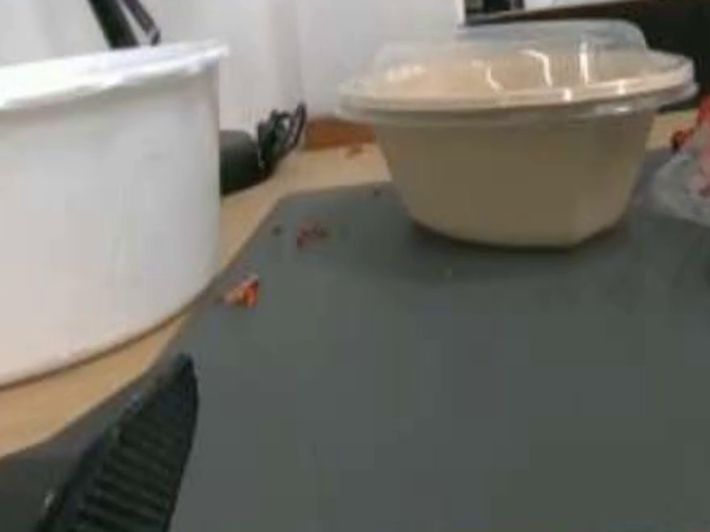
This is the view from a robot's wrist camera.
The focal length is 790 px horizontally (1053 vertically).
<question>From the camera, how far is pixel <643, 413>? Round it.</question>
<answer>24 cm</answer>
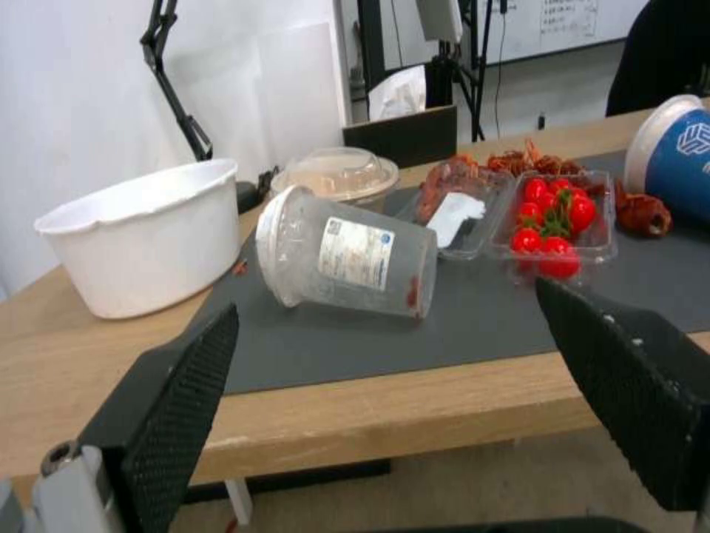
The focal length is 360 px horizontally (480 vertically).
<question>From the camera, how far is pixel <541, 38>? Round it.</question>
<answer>246 cm</answer>
